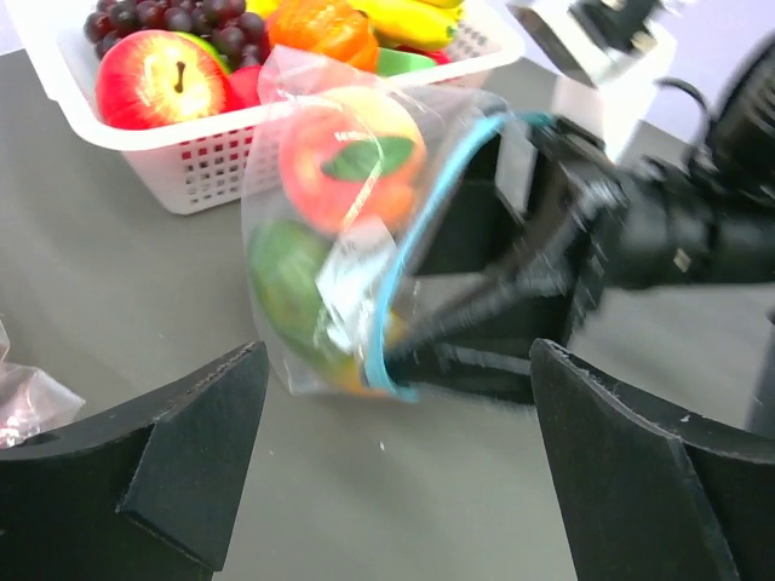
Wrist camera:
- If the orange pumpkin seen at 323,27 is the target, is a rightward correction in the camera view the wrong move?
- Yes
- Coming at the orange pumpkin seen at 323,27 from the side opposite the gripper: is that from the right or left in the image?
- Left
